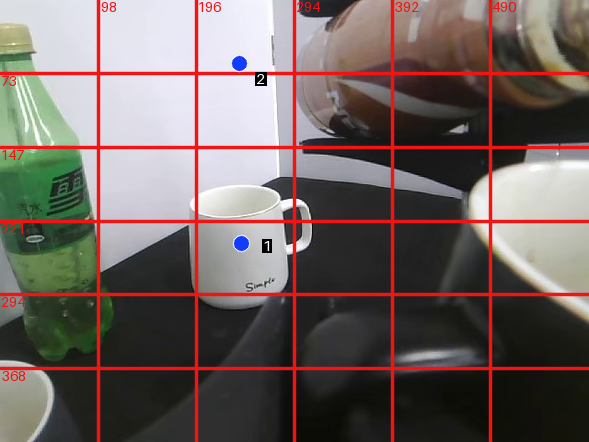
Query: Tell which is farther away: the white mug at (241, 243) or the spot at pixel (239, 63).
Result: spot at pixel (239, 63)
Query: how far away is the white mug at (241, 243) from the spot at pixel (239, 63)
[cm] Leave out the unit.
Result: 35.3
